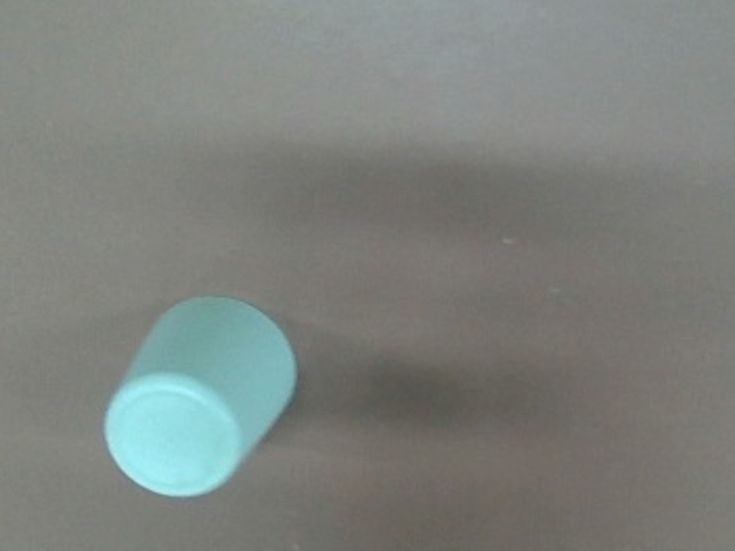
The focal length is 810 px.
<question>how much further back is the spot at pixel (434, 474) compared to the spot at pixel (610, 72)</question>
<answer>Approx. 0.058 m</answer>
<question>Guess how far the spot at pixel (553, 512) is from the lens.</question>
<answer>Approx. 0.419 m</answer>
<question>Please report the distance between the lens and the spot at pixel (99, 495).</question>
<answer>Approx. 0.437 m</answer>
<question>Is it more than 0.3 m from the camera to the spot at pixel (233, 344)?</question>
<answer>Yes</answer>
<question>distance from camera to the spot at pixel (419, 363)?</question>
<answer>Approx. 0.403 m</answer>
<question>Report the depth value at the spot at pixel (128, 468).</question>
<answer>Approx. 0.341 m</answer>
